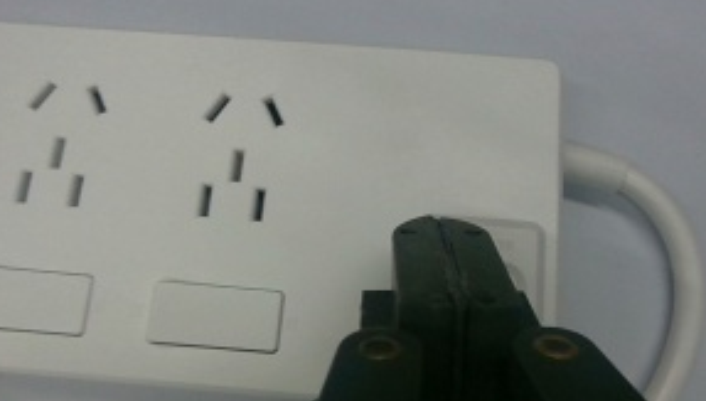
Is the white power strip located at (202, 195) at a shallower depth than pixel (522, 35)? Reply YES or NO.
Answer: YES
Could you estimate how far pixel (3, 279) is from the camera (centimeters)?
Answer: 12.7 centimeters
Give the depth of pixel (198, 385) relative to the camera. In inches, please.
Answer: 4.6 inches
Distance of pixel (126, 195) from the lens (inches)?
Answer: 5.1 inches
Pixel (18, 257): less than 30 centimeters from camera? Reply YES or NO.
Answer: YES
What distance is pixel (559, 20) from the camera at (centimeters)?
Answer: 15.8 centimeters
